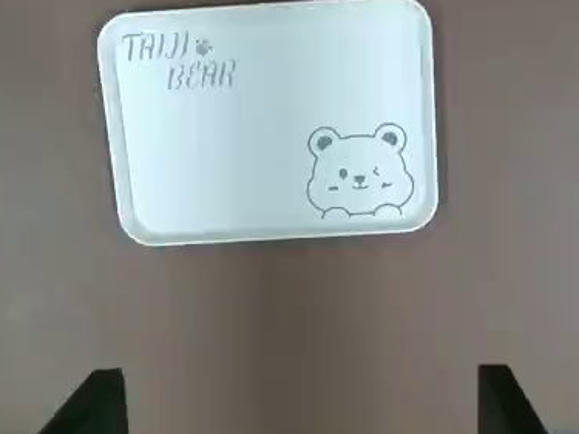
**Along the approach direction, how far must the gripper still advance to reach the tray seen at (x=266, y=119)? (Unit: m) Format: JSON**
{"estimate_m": 0.416}

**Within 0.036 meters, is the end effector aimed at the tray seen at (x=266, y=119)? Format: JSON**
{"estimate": false}

